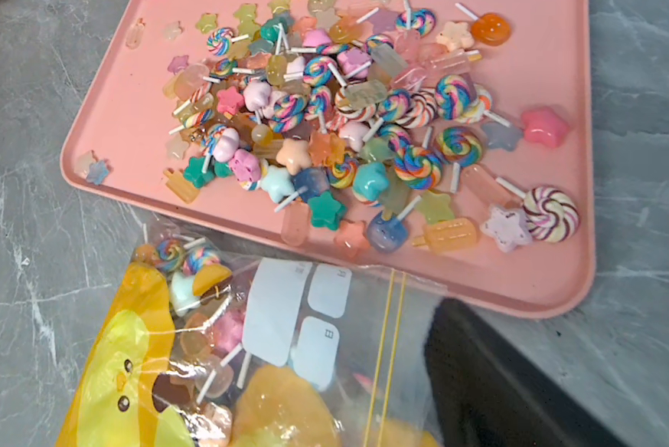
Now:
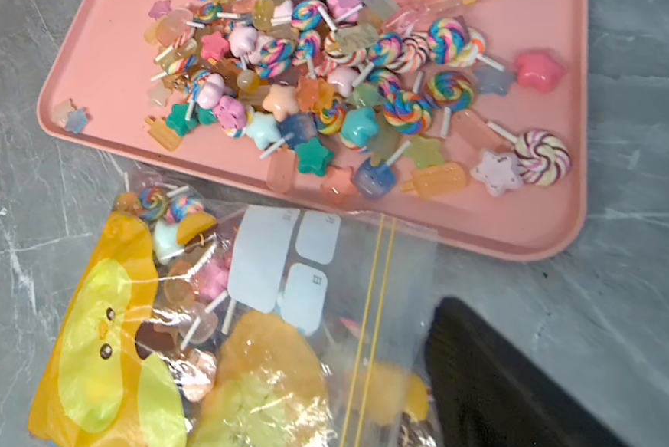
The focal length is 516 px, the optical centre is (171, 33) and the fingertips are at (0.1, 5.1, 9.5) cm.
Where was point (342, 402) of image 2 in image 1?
out of view
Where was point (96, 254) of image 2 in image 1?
[114, 306]
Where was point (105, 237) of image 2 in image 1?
[123, 288]
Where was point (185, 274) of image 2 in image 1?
[201, 326]
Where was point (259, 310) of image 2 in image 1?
[273, 363]
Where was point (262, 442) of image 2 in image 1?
out of view
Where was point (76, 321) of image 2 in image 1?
[94, 372]
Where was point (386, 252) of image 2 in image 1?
[397, 307]
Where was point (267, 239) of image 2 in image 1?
[280, 292]
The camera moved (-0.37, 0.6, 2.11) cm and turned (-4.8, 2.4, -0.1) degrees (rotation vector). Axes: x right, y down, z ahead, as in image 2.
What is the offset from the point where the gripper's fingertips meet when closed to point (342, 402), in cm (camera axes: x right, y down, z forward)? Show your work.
Match in image 1: out of view, so can't triangulate
Estimated depth: about 24.3 cm
Right of the camera: about 8.1 cm
Down from the camera: about 16.2 cm
From the fingertips = (right, down, depth) - fingertips = (8.1, 16.2, 24.3) - (0.1, 5.1, 9.5) = (8.0, 11.1, 14.8) cm
If I closed now, would that point be between the fingertips? no
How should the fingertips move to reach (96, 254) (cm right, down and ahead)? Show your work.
Match in image 1: (114, 306)
Lens distortion: small
Corrected for the turn = (114, 306) rotated by (4.8, -2.4, 0.1) degrees = (94, 254)
Disparity in x = 94 - 96 = -2 px, too small to triangulate
Estimated depth: about 34.1 cm
Right of the camera: about -5.0 cm
Down from the camera: about 13.6 cm
From the fingertips = (right, down, depth) - fingertips = (-5.0, 13.6, 34.1) - (0.1, 5.1, 9.5) = (-5.1, 8.5, 24.6) cm
If I closed now, would that point be between the fingertips? no
